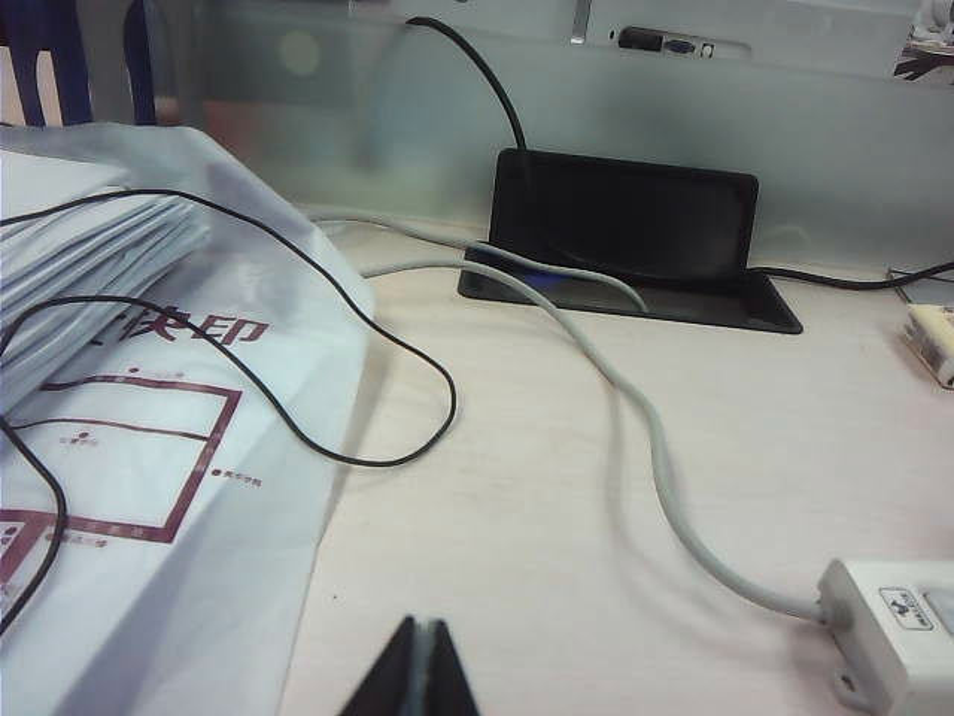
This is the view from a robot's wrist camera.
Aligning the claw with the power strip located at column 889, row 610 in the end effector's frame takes 153 mm to the right and 120 mm down.
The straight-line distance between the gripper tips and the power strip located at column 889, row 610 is 222 mm.
